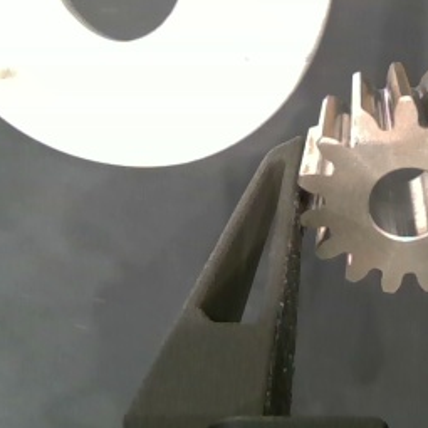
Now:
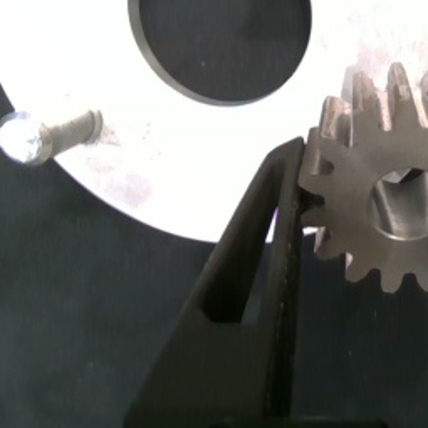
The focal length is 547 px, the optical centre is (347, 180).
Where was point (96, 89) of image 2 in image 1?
[21, 32]
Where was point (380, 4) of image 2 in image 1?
out of view
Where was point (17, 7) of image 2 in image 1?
out of view
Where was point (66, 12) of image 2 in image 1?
out of view
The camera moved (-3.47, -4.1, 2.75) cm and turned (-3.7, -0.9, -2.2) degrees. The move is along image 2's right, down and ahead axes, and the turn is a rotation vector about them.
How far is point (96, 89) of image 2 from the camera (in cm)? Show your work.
Same point in image 1: (21, 32)
Lens distortion: small
Without the rotation = (21, 32) rotated by (3.7, 0.9, 2.2) degrees = (33, -18)
Shift in y = -18 - 89 = -107 px
Pixels from centre = -18 - 180 = -198 px
Depth = (focal length * move down - pixels from centre * move ahead) / shift = (547 * (-4.1) - (-198) * 2.75) / (-107) = (-2242.7 - (-544.5)) / (-107) = -1698.2 / (-107) = 15.9 cm
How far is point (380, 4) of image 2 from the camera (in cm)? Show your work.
Same point in image 1: out of view, so can't triangulate
Depth: about 14.5 cm
